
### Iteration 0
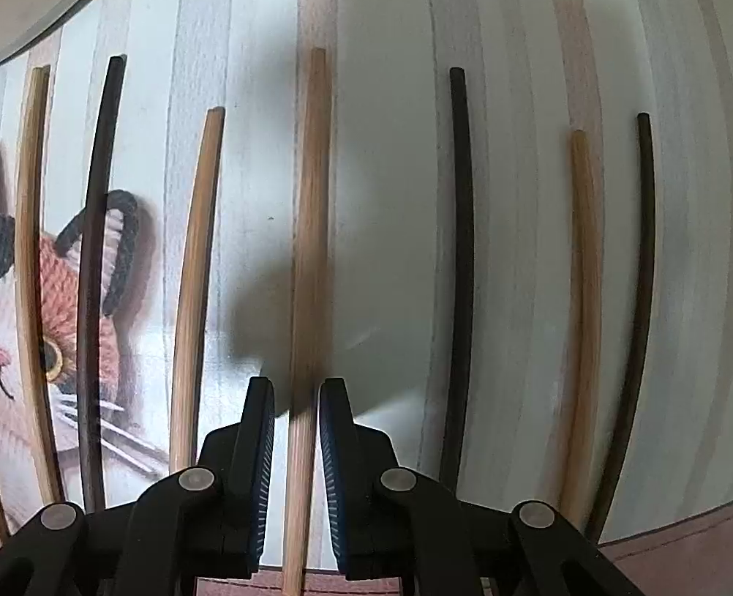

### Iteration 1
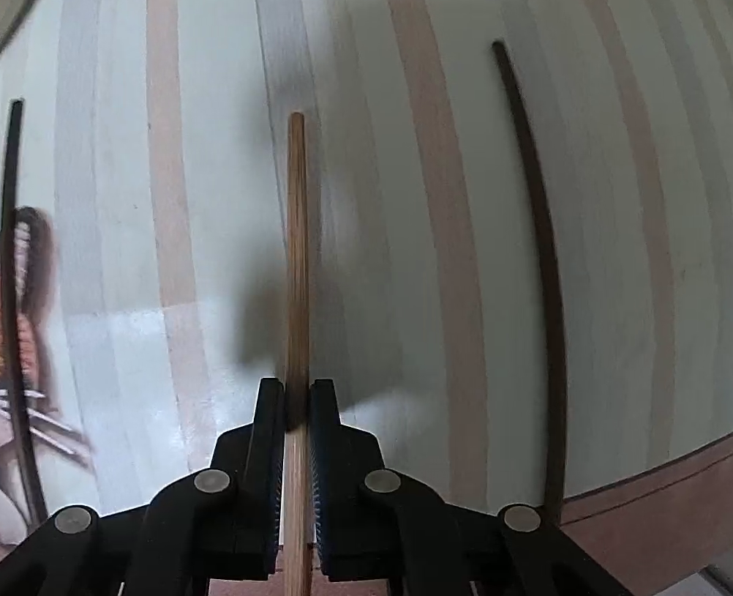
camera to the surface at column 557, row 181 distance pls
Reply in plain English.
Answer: It's roughly 0.15 metres from the lens.
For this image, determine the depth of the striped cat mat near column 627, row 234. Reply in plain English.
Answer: Depth: 0.15 metres.
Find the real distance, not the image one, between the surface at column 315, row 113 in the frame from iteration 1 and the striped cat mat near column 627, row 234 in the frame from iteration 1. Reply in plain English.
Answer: They're about 0.12 metres apart.
